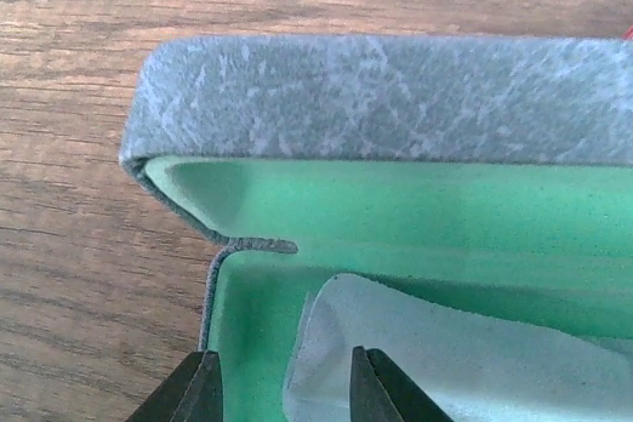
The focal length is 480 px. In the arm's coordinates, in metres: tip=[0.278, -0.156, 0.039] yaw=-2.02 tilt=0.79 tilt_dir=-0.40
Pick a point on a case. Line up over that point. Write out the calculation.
Case: at (237, 127)
Where the gripper would land: (290, 379)
Offset right in the picture ≈ -0.003 m
Offset up in the picture ≈ 0.026 m
Picture right, in the arm's axes = (cos(yaw), sin(yaw)) = (cos(-2.02), sin(-2.02)) = (-0.434, -0.901)
Picture up, in the arm's axes = (-sin(yaw), cos(yaw)) = (0.901, -0.434)
Move = offset right * picture right + offset up * picture up = -0.003 * (-0.434, -0.901) + 0.026 * (0.901, -0.434) = (0.025, -0.009) m
Goal = tip + move = (0.278, -0.156) + (0.025, -0.009) = (0.303, -0.165) m
Length of the move = sqrt(0.025^2 + (-0.009)^2) = 0.027 m
Lined up before the move (within 0.02 m)? 0.027 >= 0.02, so no
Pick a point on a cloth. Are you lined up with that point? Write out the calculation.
Cloth: at (565, 408)
Where the gripper would land: (290, 379)
Offset right in the picture ≈ 0.063 m
Offset up in the picture ≈ -0.008 m
Picture right, in the arm's axes = (cos(yaw), sin(yaw)) = (cos(-2.02), sin(-2.02)) = (-0.434, -0.901)
Picture up, in the arm's axes = (-sin(yaw), cos(yaw)) = (0.901, -0.434)
Move = offset right * picture right + offset up * picture up = 0.063 * (-0.434, -0.901) + (-0.008) * (0.901, -0.434) = (-0.035, -0.053) m
Goal = tip + move = (0.278, -0.156) + (-0.035, -0.053) = (0.243, -0.209) m
Length of the move = sqrt((-0.035)^2 + (-0.053)^2) = 0.064 m
Lined up (within 0.02 m)? 0.064 >= 0.02, so no
